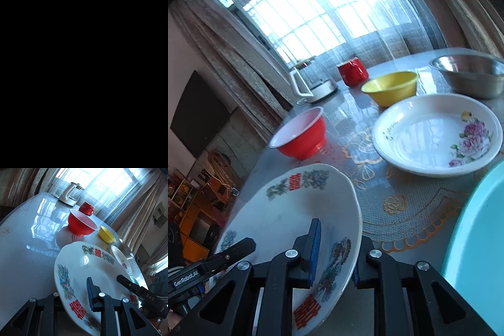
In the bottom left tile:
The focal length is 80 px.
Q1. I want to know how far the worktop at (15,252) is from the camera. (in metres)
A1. About 0.098 metres.

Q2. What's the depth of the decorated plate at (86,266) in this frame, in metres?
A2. About 0.171 metres.

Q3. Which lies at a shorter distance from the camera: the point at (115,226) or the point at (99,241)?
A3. The point at (99,241).

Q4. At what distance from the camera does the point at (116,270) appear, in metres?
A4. About 0.199 metres.

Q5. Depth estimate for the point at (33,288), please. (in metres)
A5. About 0.087 metres.

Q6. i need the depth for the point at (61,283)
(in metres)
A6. About 0.079 metres.

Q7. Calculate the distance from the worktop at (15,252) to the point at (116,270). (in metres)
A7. About 0.237 metres.

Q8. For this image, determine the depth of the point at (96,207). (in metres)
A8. About 1.007 metres.

